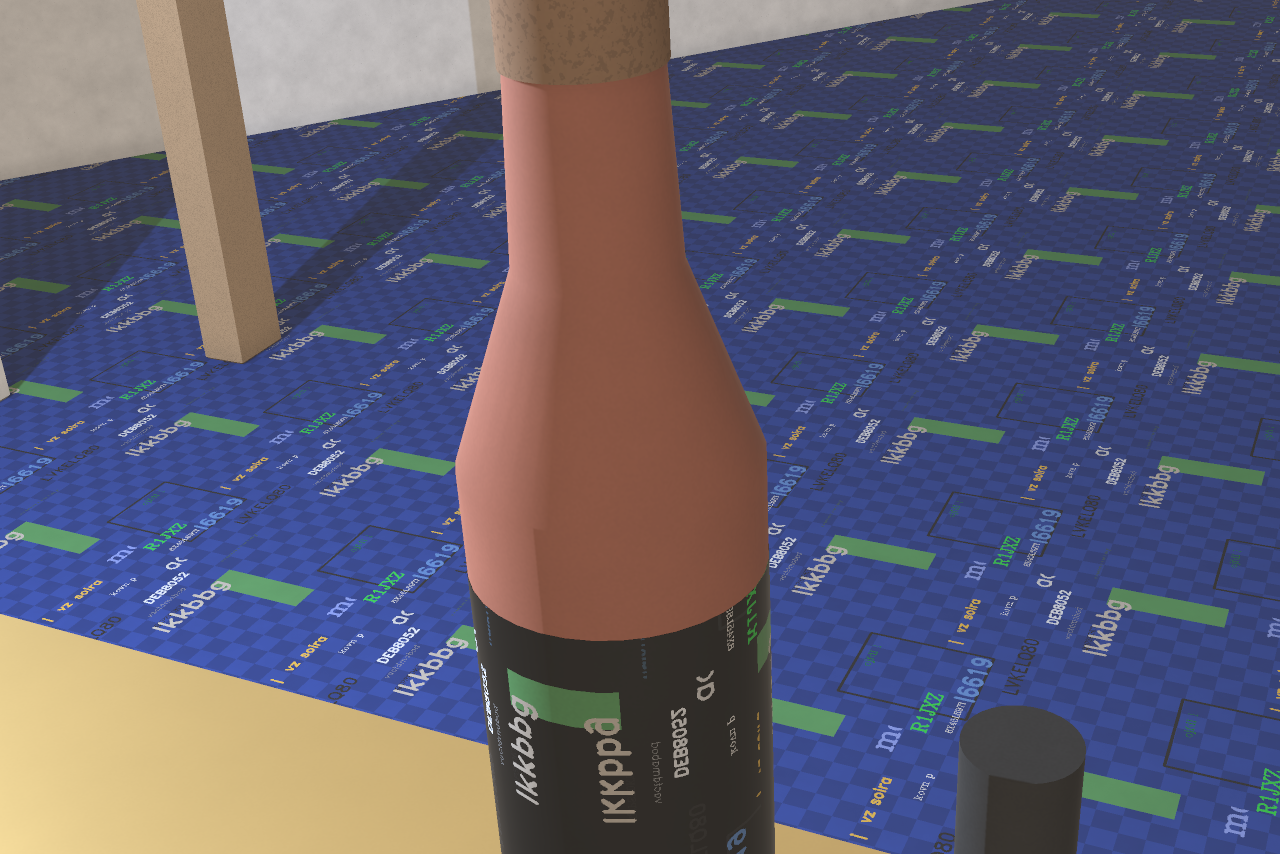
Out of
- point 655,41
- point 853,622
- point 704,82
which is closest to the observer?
point 655,41

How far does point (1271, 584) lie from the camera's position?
172.7 centimetres

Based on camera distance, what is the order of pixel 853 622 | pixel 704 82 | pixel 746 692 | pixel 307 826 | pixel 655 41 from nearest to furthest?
pixel 655 41 < pixel 746 692 < pixel 307 826 < pixel 853 622 < pixel 704 82

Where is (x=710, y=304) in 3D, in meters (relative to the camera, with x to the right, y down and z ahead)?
(0.108, -0.188, 2.479)

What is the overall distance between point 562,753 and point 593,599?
0.123 ft

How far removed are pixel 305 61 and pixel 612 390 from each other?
3290 millimetres

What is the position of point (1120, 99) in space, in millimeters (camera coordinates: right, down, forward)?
(984, -671, 3305)

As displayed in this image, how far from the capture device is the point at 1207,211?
2.72 metres

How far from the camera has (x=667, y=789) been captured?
0.31m

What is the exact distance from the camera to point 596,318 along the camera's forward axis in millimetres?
279

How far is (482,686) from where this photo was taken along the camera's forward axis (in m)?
0.33

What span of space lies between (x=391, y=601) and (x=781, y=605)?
1.414ft

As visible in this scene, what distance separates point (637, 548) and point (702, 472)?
18 mm

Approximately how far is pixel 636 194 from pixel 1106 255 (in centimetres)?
242.4

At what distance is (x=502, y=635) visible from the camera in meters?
0.30

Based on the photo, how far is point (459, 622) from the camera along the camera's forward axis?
174.6 cm

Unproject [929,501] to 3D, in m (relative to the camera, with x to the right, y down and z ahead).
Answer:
(0.344, 0.089, 1.919)

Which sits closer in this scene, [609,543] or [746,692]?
[609,543]

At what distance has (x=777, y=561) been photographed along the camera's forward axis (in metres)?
1.82

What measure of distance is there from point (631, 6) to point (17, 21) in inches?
125.58

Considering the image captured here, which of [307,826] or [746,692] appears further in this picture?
[307,826]

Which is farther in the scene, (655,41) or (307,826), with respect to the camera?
(307,826)

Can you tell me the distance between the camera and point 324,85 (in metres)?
3.44
